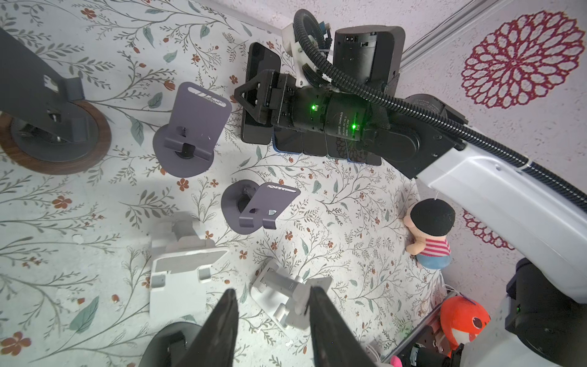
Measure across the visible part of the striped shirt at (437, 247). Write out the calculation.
Actual span: about 6.0 cm
Edges: (425, 247), (449, 248)
Span in the image = sqrt((449 - 425)^2 + (248 - 247)^2) = 24 px
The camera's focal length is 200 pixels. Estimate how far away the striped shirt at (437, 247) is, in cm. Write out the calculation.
Depth = focal length * actual span / span in the image = 200 * 6.0 / 24 = 50.0 cm
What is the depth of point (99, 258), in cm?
23.7
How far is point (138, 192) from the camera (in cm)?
27.1
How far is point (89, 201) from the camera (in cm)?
24.4
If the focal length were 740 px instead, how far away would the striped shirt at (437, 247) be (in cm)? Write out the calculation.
Depth = focal length * actual span / span in the image = 740 * 6.0 / 24 = 185.0 cm
